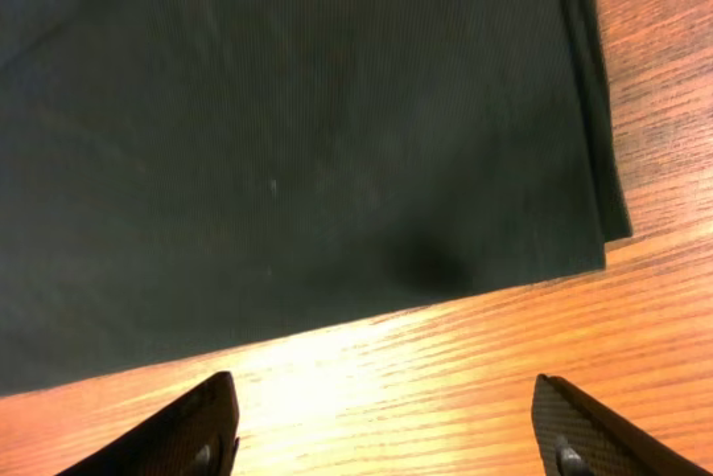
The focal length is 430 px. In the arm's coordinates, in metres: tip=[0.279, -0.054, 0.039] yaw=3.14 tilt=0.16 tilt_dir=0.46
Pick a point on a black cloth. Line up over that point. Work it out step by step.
Black cloth: at (276, 167)
Where the gripper would land: (418, 269)
Gap right in the image ≈ -0.045 m
Gap up in the image ≈ 0.032 m
Image right, in the arm's axes = (cos(yaw), sin(yaw)) = (cos(3.14), sin(3.14)) = (-1.000, 0.002)
Image up, in the arm's axes = (-sin(yaw), cos(yaw)) = (-0.002, -1.000)
Move = gap right × image right + gap up × image up = -0.045 × (-1.000, 0.002) + 0.032 × (-0.002, -1.000) = (0.045, -0.032) m
New position = tip + move = (0.279, -0.054) + (0.045, -0.032) = (0.324, -0.086) m
Length of the move = √(0.045² + (-0.032)²) = 0.055 m
Lined up before moving (within 0.02 m)? 0.055 ≥ 0.02, so no
